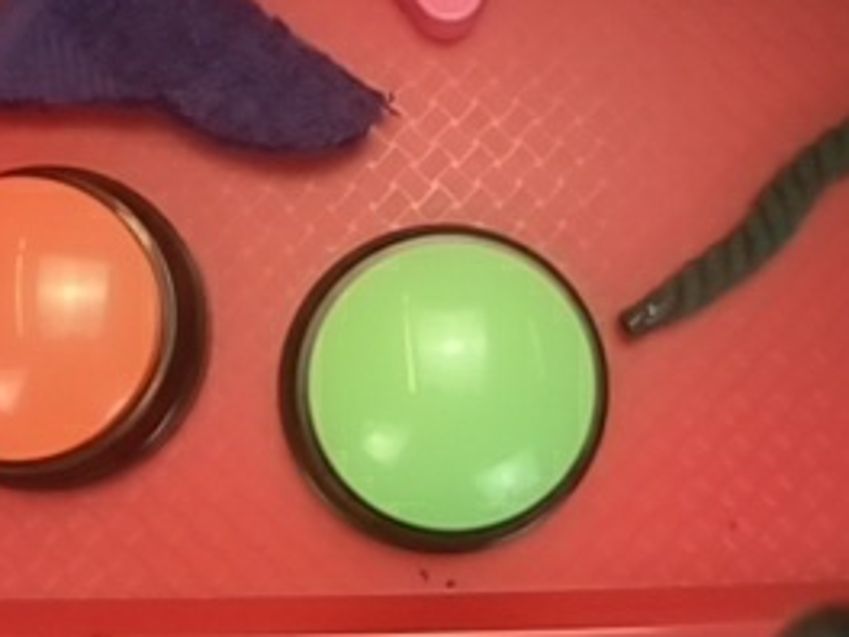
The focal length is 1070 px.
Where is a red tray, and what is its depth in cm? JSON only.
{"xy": [744, 532], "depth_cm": 30.2}
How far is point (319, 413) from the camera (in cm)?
27.6
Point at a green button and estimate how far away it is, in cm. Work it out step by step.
Position in the image: (451, 384)
Edge pixels: (331, 274), (558, 502)
Apparent size = √((558 - 331)² + (502 - 274)²) = 322 px
True size ≈ 8.4 cm
Distance from the camera = focal length × true size / apparent size = 1070 × 8.4 / 322 = 27.9 cm
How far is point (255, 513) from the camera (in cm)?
30.5
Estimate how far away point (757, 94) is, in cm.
31.0
